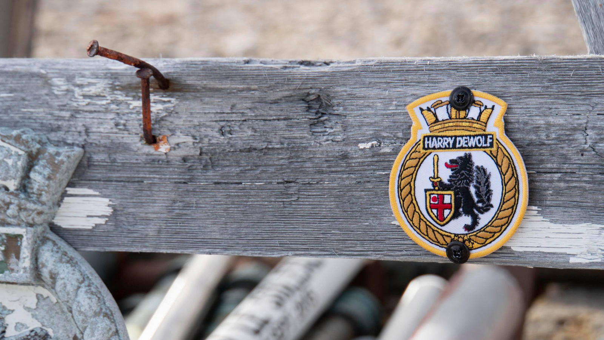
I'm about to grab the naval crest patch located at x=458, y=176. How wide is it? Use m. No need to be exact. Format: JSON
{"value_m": 0.08}
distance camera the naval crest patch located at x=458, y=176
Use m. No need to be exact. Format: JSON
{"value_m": 0.41}
